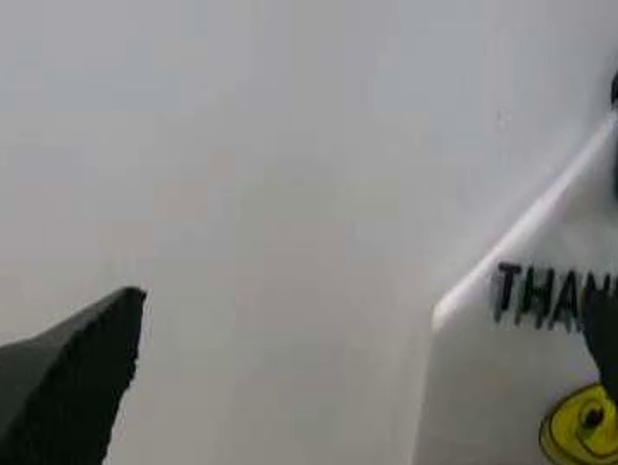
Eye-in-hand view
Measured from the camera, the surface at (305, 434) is 50.0 cm away.
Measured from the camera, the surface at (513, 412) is 46.5 cm away.
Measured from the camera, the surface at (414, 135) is 46.9 cm away.
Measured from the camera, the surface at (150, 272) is 49.3 cm away.
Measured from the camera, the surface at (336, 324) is 48.8 cm away.
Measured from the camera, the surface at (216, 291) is 49.2 cm away.
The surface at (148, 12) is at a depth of 47.1 cm.
